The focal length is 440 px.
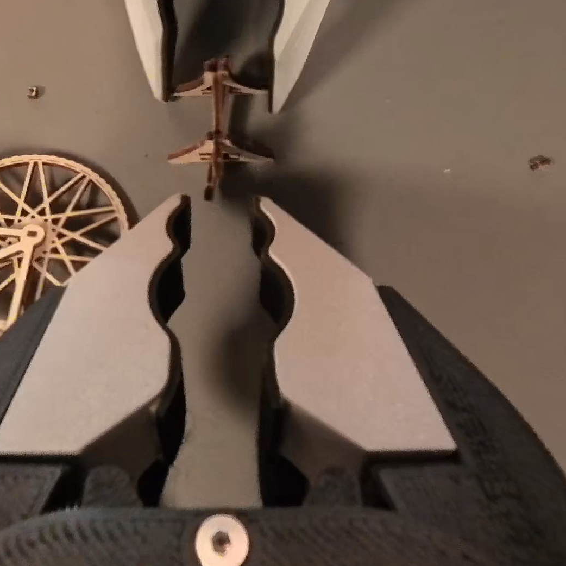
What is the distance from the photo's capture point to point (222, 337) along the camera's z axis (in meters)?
0.16

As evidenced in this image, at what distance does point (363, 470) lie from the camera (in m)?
0.07

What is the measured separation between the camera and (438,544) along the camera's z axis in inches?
2.21

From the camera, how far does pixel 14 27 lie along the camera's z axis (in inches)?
6.37

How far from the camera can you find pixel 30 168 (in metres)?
0.15

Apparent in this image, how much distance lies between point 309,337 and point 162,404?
30mm

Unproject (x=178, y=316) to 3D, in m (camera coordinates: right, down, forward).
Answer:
(-0.039, 0.012, 0.156)

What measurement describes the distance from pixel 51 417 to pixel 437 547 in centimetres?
5.5

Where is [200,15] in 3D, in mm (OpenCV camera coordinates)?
(-36, -112, 171)

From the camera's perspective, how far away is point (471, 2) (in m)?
0.18

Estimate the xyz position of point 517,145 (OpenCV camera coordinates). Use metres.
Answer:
(0.088, -0.054, 0.177)

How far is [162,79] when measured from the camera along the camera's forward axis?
15.1 centimetres

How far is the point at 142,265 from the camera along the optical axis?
3.82 inches

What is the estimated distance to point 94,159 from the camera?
15.9cm
